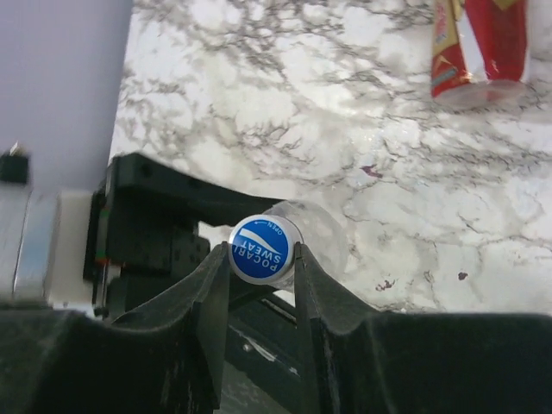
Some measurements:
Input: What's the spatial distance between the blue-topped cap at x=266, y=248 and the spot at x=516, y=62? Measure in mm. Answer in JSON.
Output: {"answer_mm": 266}
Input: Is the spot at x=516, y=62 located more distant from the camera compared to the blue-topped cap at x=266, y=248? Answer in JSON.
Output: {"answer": true}
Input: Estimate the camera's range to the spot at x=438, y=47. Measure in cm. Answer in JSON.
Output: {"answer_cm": 29.5}
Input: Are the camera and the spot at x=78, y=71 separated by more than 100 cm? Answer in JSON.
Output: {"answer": false}
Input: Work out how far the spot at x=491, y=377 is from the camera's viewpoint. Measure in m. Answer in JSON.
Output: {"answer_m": 0.030}
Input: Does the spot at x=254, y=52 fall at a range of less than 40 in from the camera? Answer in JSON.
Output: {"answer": true}
